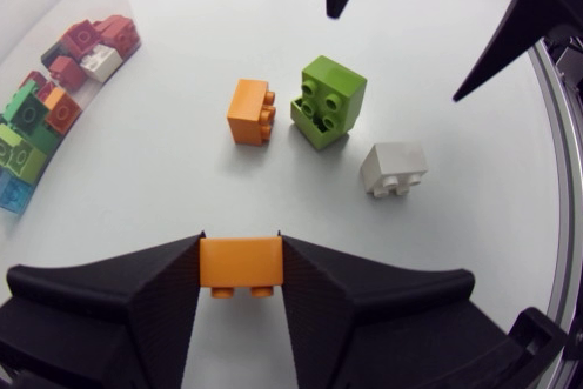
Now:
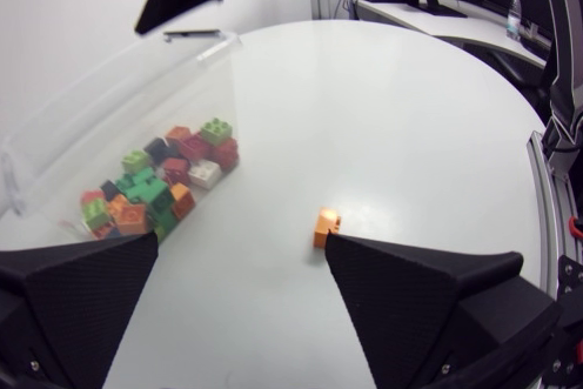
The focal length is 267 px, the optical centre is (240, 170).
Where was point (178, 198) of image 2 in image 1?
[52, 105]
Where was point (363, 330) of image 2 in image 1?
on the gripper
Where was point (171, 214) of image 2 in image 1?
[47, 130]
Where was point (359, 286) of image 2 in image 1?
on the gripper
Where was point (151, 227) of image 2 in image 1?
[22, 152]
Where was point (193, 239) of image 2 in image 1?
[77, 156]
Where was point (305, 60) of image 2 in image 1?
out of view
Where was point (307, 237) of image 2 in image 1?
[226, 131]
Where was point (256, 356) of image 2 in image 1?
hidden
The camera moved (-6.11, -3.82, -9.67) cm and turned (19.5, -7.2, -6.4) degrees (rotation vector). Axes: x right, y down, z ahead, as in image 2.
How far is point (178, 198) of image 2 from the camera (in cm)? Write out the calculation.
Same point in image 1: (52, 105)
Lens distortion: too large to triangulate
Estimated depth: about 30.7 cm
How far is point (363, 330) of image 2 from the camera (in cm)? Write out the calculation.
Same point in image 1: it moves with the camera, so can't triangulate
Estimated depth: about 6.8 cm
